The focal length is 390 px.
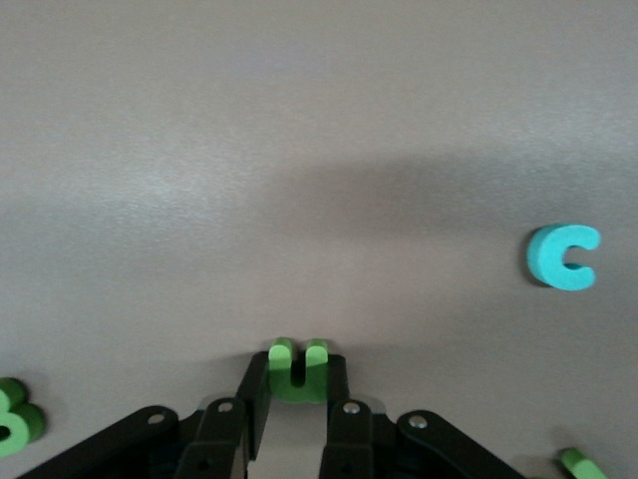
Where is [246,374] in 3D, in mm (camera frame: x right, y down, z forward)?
(-28, 49, 143)

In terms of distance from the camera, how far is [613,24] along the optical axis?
0.138 meters

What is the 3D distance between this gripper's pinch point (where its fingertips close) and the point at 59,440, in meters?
0.106

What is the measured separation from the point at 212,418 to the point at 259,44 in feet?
0.422

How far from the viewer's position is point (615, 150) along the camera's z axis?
14.4 cm

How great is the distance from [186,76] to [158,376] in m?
0.121

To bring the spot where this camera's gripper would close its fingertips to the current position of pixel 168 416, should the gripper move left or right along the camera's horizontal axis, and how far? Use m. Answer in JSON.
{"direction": "left", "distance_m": 0.034}

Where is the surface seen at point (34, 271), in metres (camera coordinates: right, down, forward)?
(-0.118, 0.011, 0.156)

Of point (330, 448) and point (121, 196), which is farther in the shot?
point (121, 196)

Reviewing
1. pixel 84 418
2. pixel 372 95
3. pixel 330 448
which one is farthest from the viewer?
pixel 84 418

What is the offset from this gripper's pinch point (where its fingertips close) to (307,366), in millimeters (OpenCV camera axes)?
(5, -15, -15)

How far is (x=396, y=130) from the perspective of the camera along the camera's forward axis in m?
0.145

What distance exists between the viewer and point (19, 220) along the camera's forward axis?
0.505ft

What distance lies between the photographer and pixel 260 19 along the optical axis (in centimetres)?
14.1

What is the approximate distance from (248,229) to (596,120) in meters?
0.137

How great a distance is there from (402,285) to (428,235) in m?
0.022

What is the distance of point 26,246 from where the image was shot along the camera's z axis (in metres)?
0.155

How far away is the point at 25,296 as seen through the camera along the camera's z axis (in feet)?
0.518

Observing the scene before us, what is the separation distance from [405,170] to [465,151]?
0.023 meters

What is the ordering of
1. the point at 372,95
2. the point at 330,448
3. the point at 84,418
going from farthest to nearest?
the point at 84,418, the point at 372,95, the point at 330,448

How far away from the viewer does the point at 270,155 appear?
0.484 feet

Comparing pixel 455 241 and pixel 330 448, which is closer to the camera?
pixel 330 448

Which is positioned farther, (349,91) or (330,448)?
(349,91)

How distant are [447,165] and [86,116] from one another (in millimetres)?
140

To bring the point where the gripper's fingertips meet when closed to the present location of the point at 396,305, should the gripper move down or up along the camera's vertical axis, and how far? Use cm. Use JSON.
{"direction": "up", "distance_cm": 3.8}

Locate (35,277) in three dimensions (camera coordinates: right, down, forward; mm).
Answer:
(-117, 14, 157)

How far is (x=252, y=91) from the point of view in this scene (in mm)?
145
